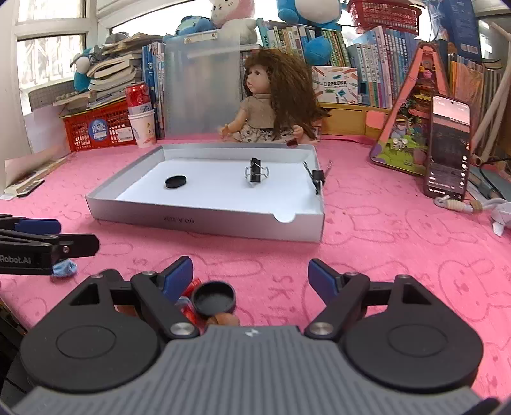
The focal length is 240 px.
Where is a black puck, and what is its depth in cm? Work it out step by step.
Location: (174, 182)
Opposite edges: (165, 183), (186, 180)
Size in the image = √((186 - 165)² + (183 - 180)²) = 21 px
Real size ≈ 3.3 cm
Distance = focal length × real size / size in the image = 240 × 3.3 / 21 = 37.7 cm
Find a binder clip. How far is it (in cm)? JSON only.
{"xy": [256, 170], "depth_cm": 34.6}
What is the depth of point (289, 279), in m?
0.20
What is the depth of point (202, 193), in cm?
33.4
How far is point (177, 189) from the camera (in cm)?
34.8
